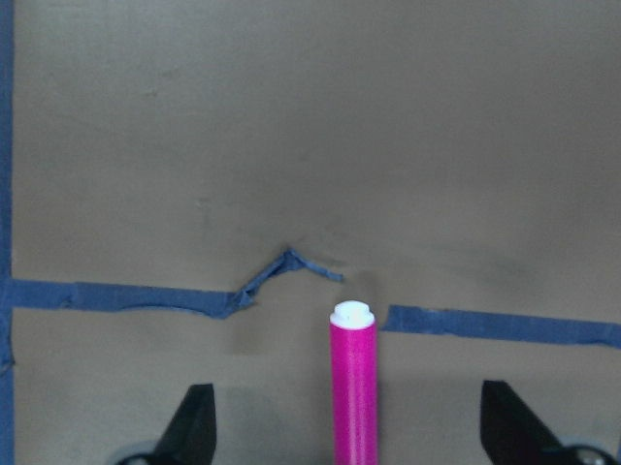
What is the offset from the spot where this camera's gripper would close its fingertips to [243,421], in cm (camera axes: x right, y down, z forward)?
(-3.8, 1.1, 0.6)

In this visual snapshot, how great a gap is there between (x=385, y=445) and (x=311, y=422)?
1.18 inches

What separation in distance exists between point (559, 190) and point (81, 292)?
0.567ft

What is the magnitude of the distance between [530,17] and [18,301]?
0.657 ft

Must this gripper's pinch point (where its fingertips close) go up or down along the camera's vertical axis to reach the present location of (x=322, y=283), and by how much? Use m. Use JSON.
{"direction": "up", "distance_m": 0.041}

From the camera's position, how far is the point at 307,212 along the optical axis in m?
0.156

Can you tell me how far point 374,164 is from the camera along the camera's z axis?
0.510ft

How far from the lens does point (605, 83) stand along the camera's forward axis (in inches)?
6.17

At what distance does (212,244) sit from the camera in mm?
156

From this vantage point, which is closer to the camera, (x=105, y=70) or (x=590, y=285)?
(x=105, y=70)

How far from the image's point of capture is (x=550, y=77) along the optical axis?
0.155 metres

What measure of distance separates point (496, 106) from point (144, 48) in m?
0.120

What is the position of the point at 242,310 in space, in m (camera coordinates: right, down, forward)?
(-0.026, 0.029, 0.160)

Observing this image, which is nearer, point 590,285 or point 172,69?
point 172,69

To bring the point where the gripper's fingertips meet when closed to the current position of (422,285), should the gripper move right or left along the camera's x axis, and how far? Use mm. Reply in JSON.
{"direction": "right", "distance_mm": 28}

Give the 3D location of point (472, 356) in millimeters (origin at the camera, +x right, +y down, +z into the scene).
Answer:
(58, 47, 168)

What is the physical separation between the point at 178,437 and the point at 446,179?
116 millimetres

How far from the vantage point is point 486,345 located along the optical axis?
0.168 metres

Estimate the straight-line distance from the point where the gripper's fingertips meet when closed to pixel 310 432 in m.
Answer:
0.022

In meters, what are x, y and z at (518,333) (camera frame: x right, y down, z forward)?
(0.076, 0.039, 0.168)

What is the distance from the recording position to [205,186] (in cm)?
15.3

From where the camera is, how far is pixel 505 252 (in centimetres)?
16.3

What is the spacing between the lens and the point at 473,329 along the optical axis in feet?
0.546

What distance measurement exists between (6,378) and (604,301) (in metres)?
0.220
